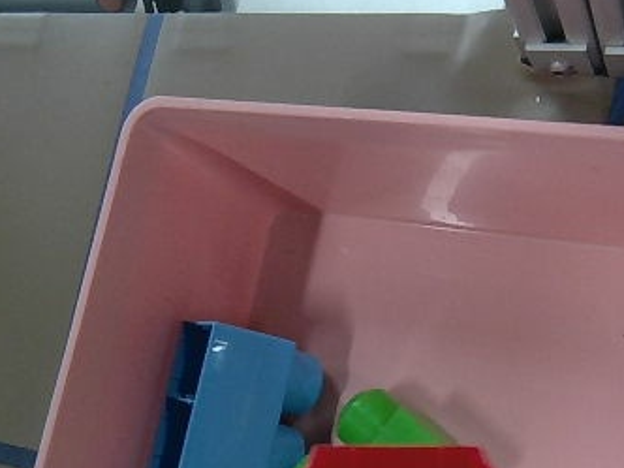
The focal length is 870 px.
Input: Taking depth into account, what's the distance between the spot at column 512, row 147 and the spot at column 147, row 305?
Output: about 15.4 cm
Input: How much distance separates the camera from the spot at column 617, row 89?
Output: about 36.0 cm
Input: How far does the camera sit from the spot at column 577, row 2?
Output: about 31.8 cm
